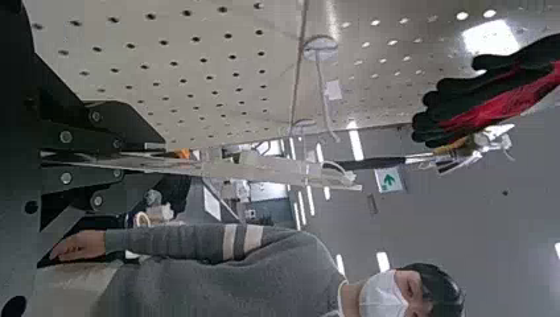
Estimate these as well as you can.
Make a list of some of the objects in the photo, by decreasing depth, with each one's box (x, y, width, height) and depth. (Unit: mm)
green exit sign: [375, 168, 29, 25]; 2780 mm
white face mask: [359, 271, 49, 46]; 722 mm
black red glove: [412, 34, 148, 114]; 251 mm

